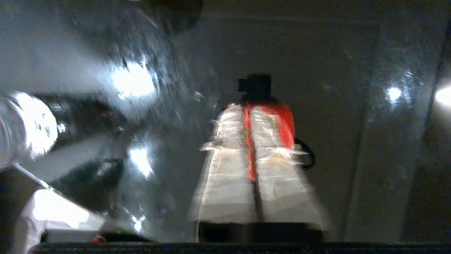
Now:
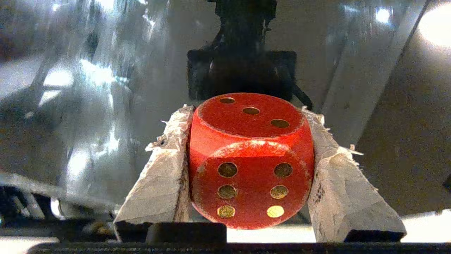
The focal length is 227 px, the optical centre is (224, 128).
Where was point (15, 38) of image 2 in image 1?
[122, 114]
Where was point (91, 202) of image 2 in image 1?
[148, 233]
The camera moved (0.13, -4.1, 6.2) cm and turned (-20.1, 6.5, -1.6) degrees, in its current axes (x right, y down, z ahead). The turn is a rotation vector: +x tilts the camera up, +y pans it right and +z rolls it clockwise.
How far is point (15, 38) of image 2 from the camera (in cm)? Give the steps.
Same point in image 1: (122, 114)
Lens distortion: small
Without the rotation = (122, 114) rotated by (20.1, -6.5, 1.6) degrees = (79, 21)
Disparity in x = 79 − 15 = 64 px
Pixels from centre = 79 − 224 = -145 px
Depth = (focal length × move right − pixels from centre × move ahead) / disparity = (227 × 0.13 − (-145) × 6.2) / 64 = (29.51 − (-899)) / 64 = 928.51 / 64 = 14.5 cm
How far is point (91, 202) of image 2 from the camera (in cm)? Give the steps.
Same point in image 1: (148, 233)
Lens distortion: small
Without the rotation = (148, 233) rotated by (20.1, -6.5, 1.6) degrees = (125, 147)
Disparity in y = 147 − 202 = -55 px
Pixels from centre = 147 − 128 = 19 px
Depth = (focal length × move down − pixels from centre × move ahead) / disparity = (227 × (-4.1) − 19 × 6.2) / (-55) = (-930.7 − 117.8) / (-55) = -1048.5 / (-55) = 19.1 cm
